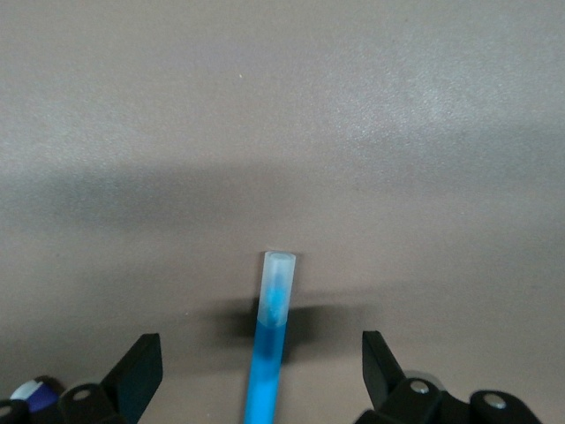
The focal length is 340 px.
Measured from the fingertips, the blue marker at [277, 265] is 4 cm away.
